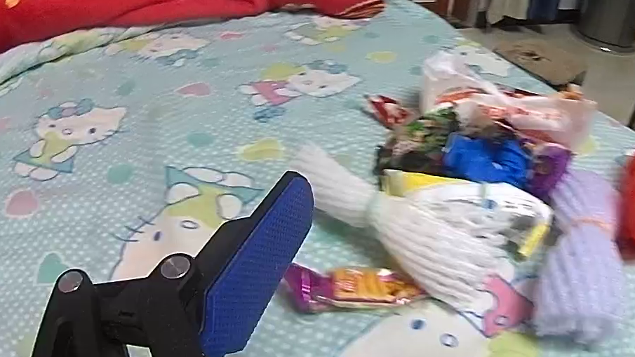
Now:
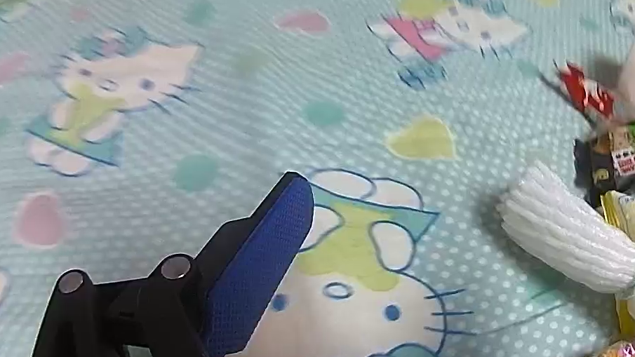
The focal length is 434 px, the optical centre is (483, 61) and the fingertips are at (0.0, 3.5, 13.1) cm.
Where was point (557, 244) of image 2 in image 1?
[318, 191]
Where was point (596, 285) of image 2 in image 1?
[348, 218]
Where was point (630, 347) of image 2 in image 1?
[392, 273]
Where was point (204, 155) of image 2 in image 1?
[125, 164]
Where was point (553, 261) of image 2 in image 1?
[320, 204]
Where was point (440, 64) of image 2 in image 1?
[283, 107]
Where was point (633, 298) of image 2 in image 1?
[377, 228]
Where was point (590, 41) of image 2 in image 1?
[413, 81]
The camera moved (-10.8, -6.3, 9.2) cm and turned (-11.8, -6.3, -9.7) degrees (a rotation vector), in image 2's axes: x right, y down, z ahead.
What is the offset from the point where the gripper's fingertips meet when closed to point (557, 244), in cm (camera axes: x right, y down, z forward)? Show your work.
In image 1: (318, 191)
Lens distortion: too large to triangulate
Depth by eye ≈ 16.7 cm
Right of the camera ≈ 3.1 cm
Down from the camera ≈ 7.6 cm
From the fingertips = (right, down, depth) − fingertips = (3.1, 7.6, 16.7) − (0.0, 3.5, 13.1) = (3.1, 4.1, 3.6) cm
Would closing now pinch that exact spot? no
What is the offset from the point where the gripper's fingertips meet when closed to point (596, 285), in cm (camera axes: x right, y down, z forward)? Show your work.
In image 1: (348, 218)
Lens distortion: too large to triangulate
Depth by eye ≈ 16.0 cm
Right of the camera ≈ 4.8 cm
Down from the camera ≈ 9.4 cm
From the fingertips = (right, down, depth) − fingertips = (4.8, 9.4, 16.0) − (0.0, 3.5, 13.1) = (4.8, 5.9, 2.9) cm
Would closing now pinch that exact spot? no
